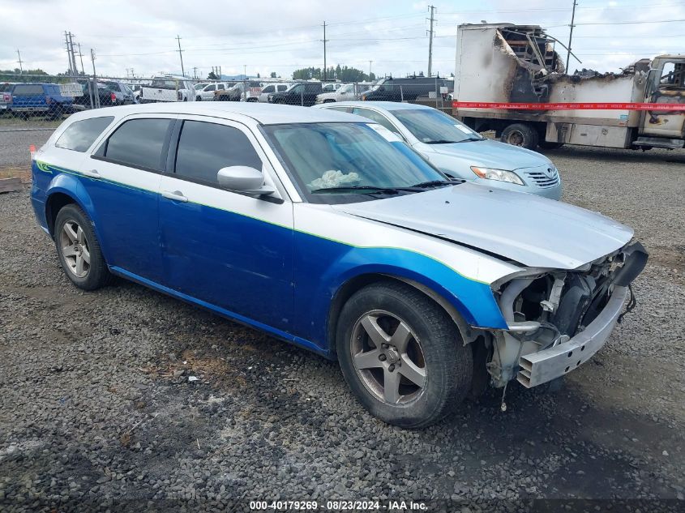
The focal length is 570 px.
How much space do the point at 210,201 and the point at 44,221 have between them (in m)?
2.51

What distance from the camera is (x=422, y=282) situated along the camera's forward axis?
113 inches

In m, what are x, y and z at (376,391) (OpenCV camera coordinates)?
(0.20, 0.78, 3.26)

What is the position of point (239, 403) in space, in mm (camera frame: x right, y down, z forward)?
(-624, 894, 3426)

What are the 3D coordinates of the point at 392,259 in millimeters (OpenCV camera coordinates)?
(263, 17, 2957)

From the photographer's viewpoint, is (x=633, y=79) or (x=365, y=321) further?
(x=633, y=79)

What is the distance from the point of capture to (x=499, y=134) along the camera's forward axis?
16484mm

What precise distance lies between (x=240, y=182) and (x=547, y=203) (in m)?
2.05

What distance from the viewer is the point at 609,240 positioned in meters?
3.24

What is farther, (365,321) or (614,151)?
(614,151)

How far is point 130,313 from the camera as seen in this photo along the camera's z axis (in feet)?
15.4

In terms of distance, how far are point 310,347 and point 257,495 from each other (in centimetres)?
102

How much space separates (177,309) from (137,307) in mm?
350

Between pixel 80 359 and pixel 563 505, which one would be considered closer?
pixel 563 505

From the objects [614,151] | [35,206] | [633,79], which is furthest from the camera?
[614,151]

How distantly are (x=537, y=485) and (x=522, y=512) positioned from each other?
0.23 m

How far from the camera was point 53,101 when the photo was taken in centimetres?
2156

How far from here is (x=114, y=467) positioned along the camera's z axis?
9.37 feet

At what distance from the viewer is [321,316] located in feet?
11.0

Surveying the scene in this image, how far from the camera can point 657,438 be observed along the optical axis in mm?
3152

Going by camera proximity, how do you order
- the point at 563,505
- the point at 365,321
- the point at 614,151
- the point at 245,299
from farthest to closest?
1. the point at 614,151
2. the point at 245,299
3. the point at 365,321
4. the point at 563,505

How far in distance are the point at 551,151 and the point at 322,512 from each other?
15.9m

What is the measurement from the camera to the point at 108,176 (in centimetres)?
452
